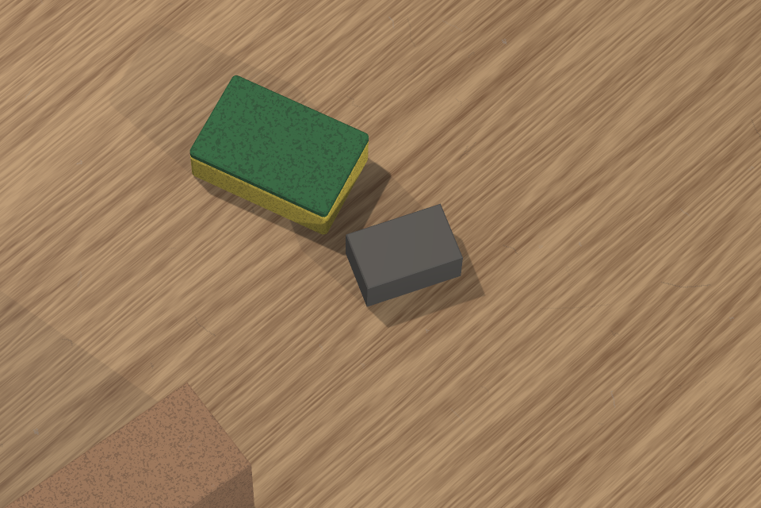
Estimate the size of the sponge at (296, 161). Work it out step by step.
Physical size ≈ 9.3 cm
Edges: (207, 121), (352, 187)
Apparent size = √((352 − 207)² + (187 − 121)²) = 159 px
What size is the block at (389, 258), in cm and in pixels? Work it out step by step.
Physical size ≈ 6.2 cm
Edges: (352, 271), (454, 238)
Apparent size = √((454 − 352)² + (271 − 238)²) = 107 px
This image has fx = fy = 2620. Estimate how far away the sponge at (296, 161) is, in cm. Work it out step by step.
Distance = focal length × physical size / apparent size = 2620 × 9.3 / 159 = 153.2 cm
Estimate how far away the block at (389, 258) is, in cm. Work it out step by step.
Distance = focal length × physical size / apparent size = 2620 × 6.2 / 107 = 151.8 cm
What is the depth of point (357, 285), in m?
1.523
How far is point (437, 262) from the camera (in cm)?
150.0
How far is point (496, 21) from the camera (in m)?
1.597
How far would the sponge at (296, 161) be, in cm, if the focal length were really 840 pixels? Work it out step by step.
Distance = focal length × physical size / apparent size = 840 × 9.3 / 159 = 49.1 cm
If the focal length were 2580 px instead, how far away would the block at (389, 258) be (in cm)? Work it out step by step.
Distance = focal length × physical size / apparent size = 2580 × 6.2 / 107 = 149.5 cm
